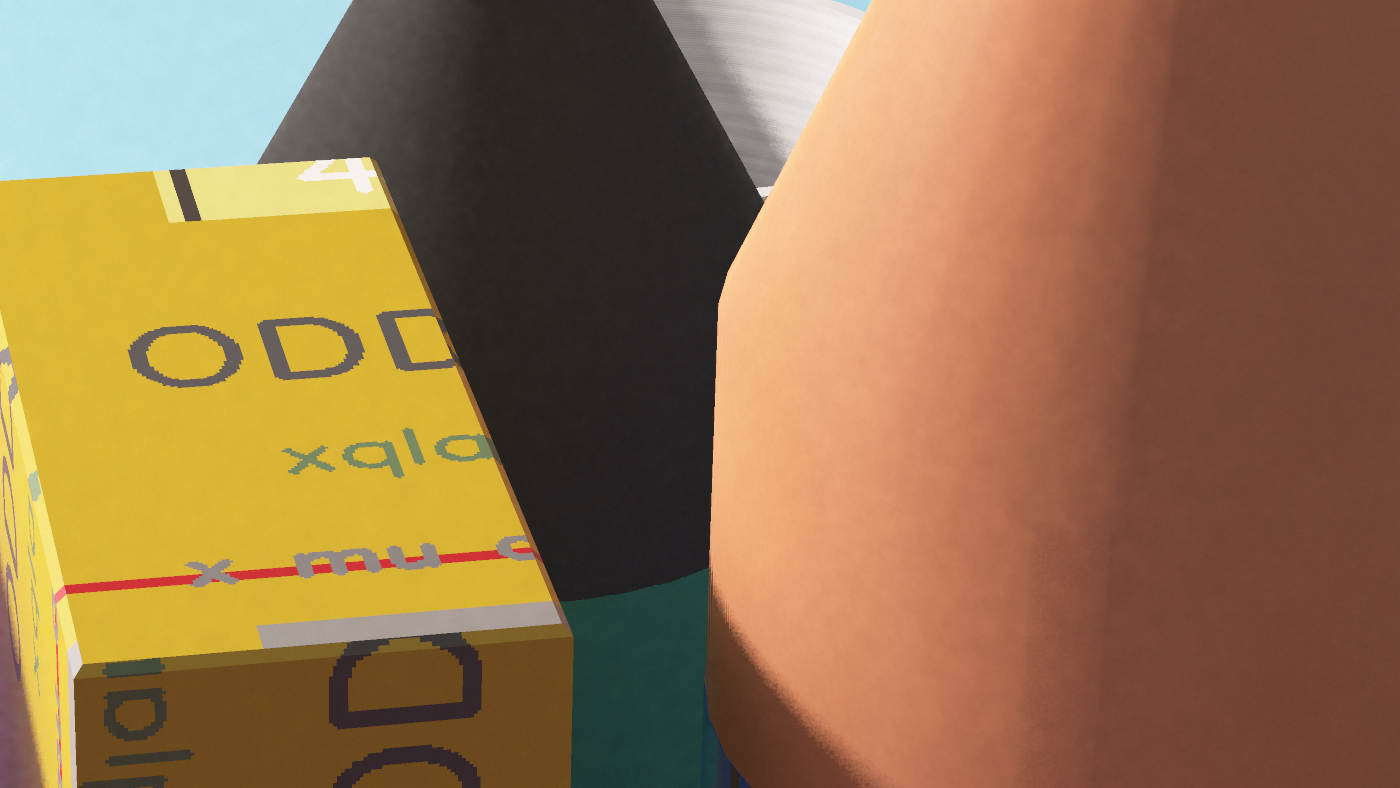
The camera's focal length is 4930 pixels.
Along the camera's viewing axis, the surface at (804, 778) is 40.4 cm out.
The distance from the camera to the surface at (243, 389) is 42.0 cm.
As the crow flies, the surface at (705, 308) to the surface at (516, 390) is 2.3 cm.
